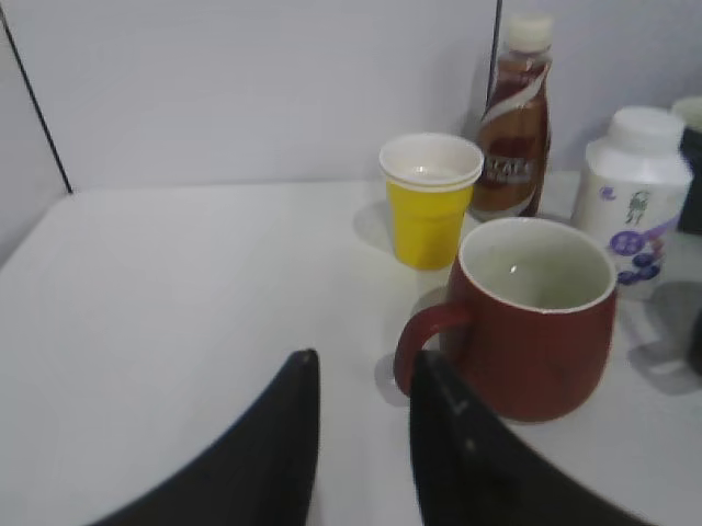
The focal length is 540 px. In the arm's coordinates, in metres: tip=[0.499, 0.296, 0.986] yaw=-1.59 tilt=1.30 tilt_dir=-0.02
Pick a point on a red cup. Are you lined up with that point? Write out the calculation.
Red cup: at (538, 319)
Where the gripper would land, going straight down: below the image
Gap right in the image ~ 0.083 m
Gap up in the image ~ 0.109 m
Image right, in the arm's axes = (cos(yaw), sin(yaw)) = (cos(-1.59), sin(-1.59)) = (-0.019, -1.000)
Image up, in the arm's axes = (-sin(yaw), cos(yaw)) = (1.000, -0.019)
Move = gap right * image right + gap up * image up = 0.083 * (-0.019, -1.000) + 0.109 * (1.000, -0.019) = (0.107, -0.085) m
Goal = tip + move = (0.499, 0.296) + (0.107, -0.085) = (0.606, 0.211) m
Length of the move = sqrt(0.107**2 + (-0.085)**2) = 0.137 m
Lined up (within 0.02 m)? 0.137 >= 0.02, so no
